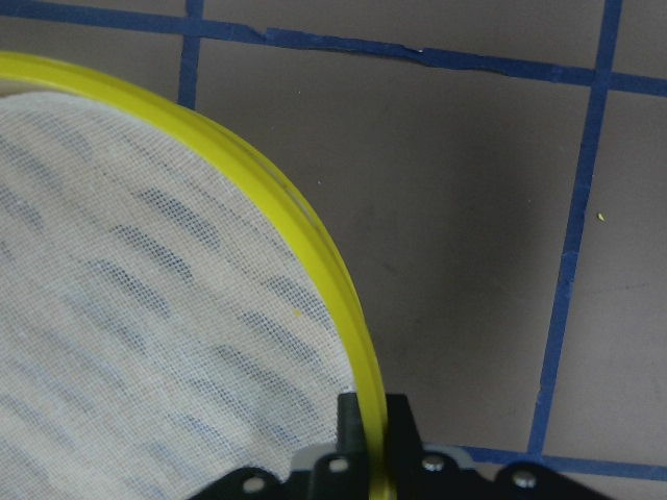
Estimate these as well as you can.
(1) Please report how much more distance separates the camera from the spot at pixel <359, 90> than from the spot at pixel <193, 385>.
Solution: I'd say 10.9 cm.
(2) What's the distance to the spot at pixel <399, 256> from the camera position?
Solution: Estimated at 29.2 cm.
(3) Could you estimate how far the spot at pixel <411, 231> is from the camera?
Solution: It's roughly 29.0 cm from the lens.
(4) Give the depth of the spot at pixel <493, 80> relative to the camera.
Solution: It's roughly 27.8 cm from the lens.
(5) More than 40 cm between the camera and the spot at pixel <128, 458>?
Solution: no
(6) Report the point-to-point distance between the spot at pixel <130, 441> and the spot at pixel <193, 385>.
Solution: Straight line: 3.2 cm.
